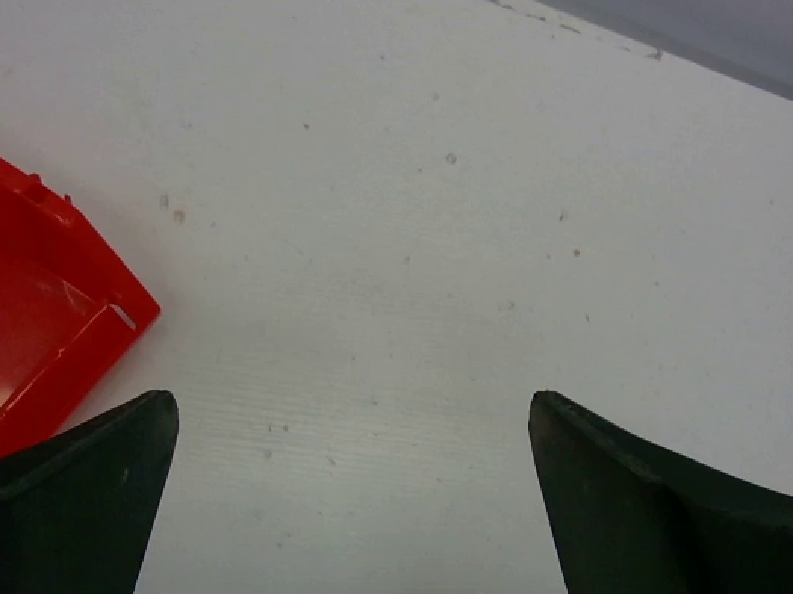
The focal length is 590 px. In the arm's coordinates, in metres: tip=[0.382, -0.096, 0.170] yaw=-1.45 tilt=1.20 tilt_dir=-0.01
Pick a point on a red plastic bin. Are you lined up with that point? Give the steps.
Red plastic bin: pixel (12, 304)
Where the gripper would land, going straight down: (254, 489)
Error right in the image: about -0.123 m
Error up in the image: about 0.082 m
Image right, in the arm's axes = (cos(yaw), sin(yaw)) = (cos(-1.45), sin(-1.45)) = (0.121, -0.993)
Image up, in the arm's axes = (-sin(yaw), cos(yaw)) = (0.993, 0.121)
Move = error right * image right + error up * image up = -0.123 * (0.121, -0.993) + 0.082 * (0.993, 0.121) = (0.067, 0.132) m
New position = tip + move = (0.382, -0.096) + (0.067, 0.132) = (0.449, 0.036) m
Length of the move = sqrt(0.067^2 + 0.132^2) = 0.148 m
Lined up (within 0.02 m)? 0.148 >= 0.02, so no
